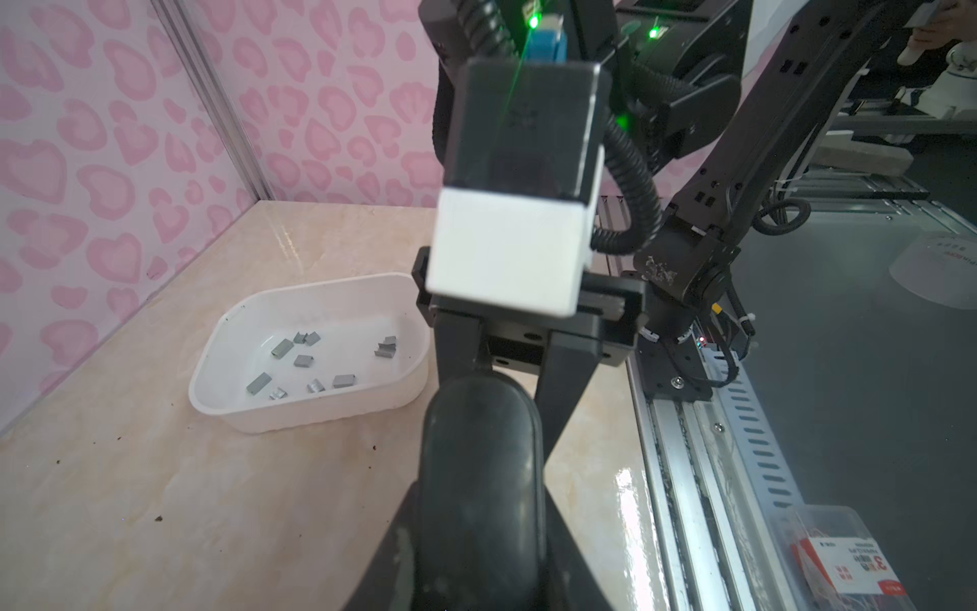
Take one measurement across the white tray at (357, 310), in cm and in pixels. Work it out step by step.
True span: about 16.9 cm
Opposite edges: (296, 286), (319, 421)
Span in pixels = sqrt((319 - 296)^2 + (421 - 286)^2) = 137 px
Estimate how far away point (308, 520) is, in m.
0.315
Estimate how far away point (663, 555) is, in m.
0.288
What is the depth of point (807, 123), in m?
0.274
